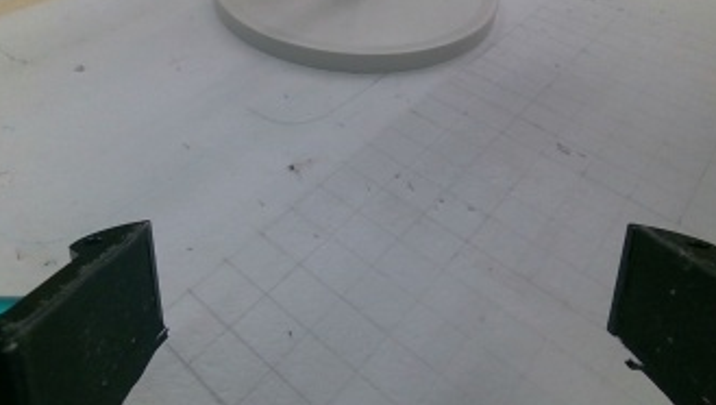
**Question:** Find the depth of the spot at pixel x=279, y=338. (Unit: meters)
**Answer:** I'd estimate 0.176 m.

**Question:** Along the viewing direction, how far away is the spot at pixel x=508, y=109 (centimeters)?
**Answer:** Depth: 28.0 cm.

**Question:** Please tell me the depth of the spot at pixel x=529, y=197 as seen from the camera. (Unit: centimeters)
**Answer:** It's 23.5 cm away.

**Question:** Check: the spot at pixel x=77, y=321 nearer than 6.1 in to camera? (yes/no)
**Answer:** Yes.

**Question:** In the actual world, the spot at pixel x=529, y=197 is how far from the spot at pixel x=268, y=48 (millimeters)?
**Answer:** They're about 180 mm apart.

